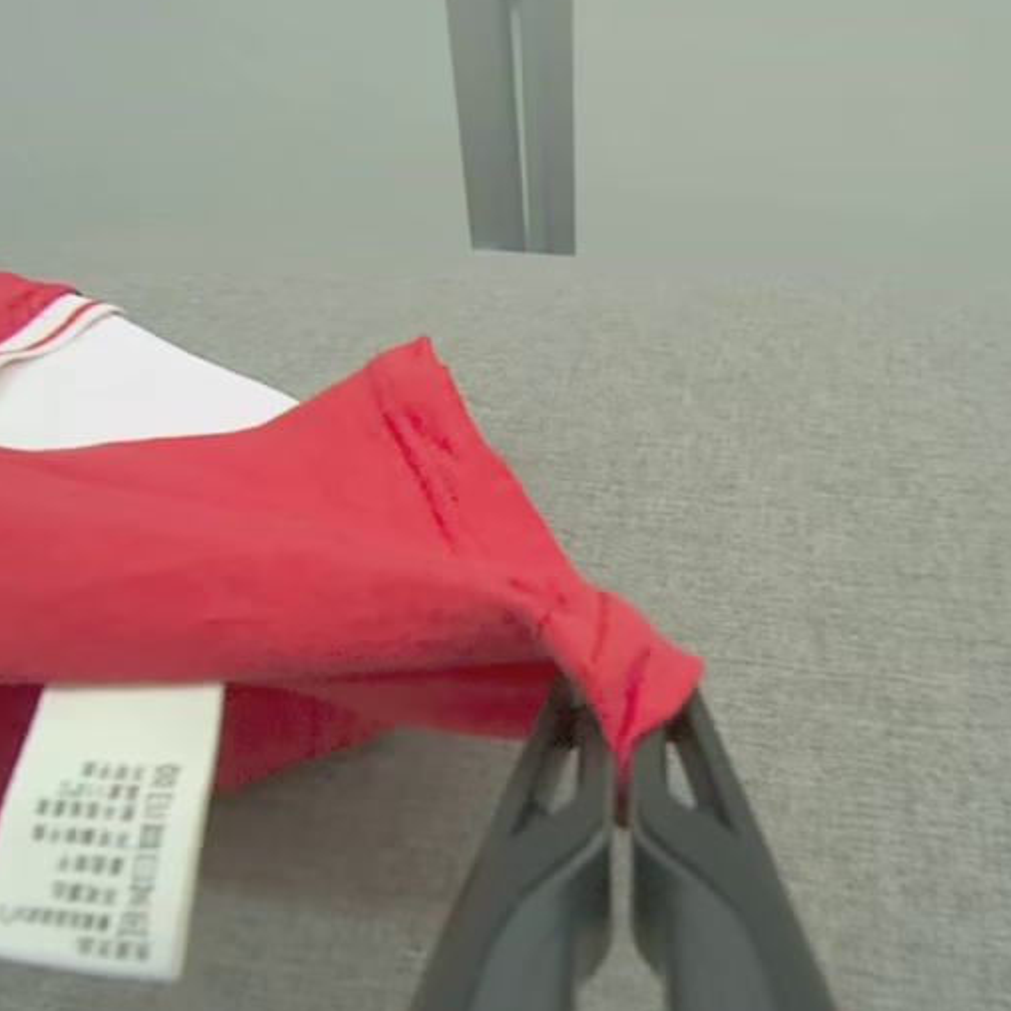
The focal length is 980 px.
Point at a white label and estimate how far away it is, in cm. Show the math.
Location: (84, 894)
Edge pixels: (70, 970), (115, 686)
Span in pixels = sqrt((115 - 70)^2 + (970 - 686)^2) = 288 px
Physical span ≈ 3.1 cm
Distance = focal length * physical span / span in pixels = 980 * 3.1 / 288 = 10.5 cm
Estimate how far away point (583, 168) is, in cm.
63.4
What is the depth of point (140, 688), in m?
0.113
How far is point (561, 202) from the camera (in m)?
0.655
